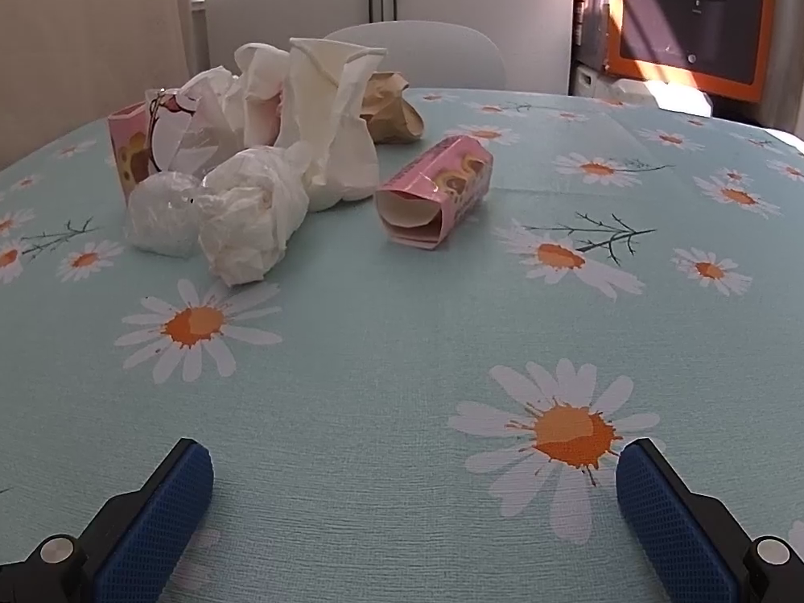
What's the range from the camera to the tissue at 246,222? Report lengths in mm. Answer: 173 millimetres
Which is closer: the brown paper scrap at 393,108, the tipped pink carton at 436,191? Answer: The tipped pink carton
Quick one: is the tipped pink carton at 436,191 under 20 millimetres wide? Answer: No
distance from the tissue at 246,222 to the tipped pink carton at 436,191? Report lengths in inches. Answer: 3.1 inches
